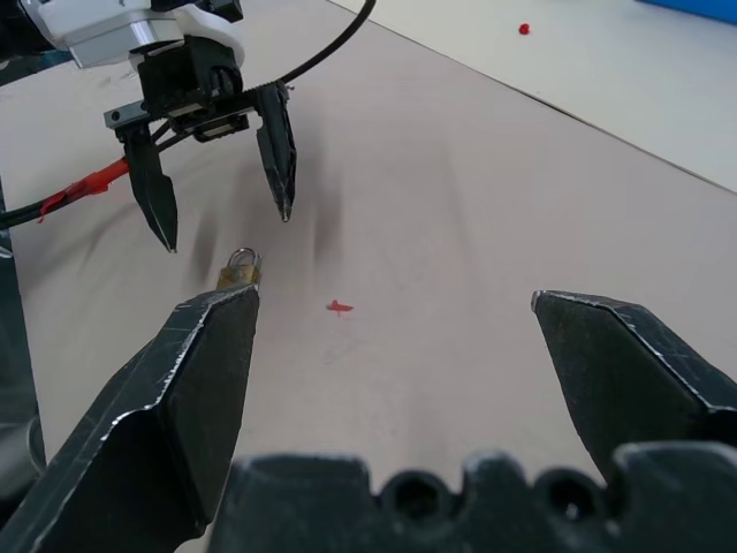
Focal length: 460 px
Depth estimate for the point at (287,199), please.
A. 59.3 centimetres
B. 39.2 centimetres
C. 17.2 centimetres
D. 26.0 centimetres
D
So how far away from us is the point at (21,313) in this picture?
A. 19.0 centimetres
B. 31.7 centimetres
B
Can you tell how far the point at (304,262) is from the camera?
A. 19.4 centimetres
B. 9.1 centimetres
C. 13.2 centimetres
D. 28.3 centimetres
D
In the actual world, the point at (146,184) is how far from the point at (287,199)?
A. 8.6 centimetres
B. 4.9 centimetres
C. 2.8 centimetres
A
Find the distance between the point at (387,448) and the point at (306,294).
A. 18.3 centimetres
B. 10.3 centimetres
B
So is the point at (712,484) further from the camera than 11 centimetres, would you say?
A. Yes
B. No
B
